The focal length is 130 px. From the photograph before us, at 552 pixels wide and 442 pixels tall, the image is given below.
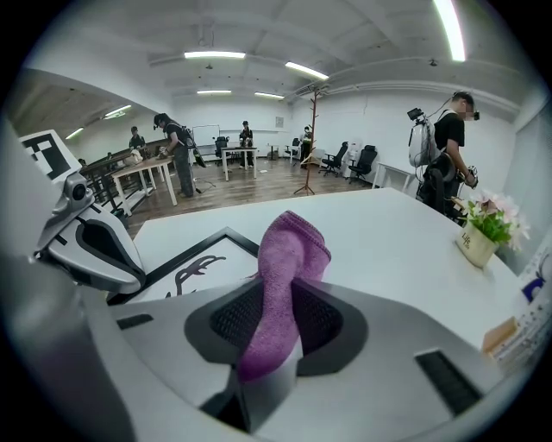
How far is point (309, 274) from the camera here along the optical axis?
12.2 centimetres

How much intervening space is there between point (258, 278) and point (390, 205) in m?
0.51

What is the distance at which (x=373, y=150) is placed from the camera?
3056 mm

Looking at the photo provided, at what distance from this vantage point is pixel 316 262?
0.409 feet

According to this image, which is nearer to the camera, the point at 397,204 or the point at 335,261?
the point at 335,261

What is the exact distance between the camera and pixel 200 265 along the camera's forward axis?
142 millimetres

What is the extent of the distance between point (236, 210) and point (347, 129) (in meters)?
5.12

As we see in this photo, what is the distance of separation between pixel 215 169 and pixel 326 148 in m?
4.27

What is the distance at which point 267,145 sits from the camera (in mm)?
5854

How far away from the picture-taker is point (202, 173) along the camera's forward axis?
375.9 centimetres

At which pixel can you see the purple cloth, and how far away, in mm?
(288, 246), 122 mm

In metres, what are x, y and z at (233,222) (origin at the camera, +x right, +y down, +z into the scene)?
(-0.085, 0.009, 0.243)

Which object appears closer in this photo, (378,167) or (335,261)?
(335,261)

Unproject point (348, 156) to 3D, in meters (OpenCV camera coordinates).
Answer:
(2.323, -1.998, 3.770)

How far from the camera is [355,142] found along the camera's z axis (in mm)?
3481

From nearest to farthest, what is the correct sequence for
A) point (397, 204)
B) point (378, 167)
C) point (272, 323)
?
1. point (272, 323)
2. point (397, 204)
3. point (378, 167)

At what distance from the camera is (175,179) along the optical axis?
3.28 meters

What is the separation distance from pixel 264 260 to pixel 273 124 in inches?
276.23
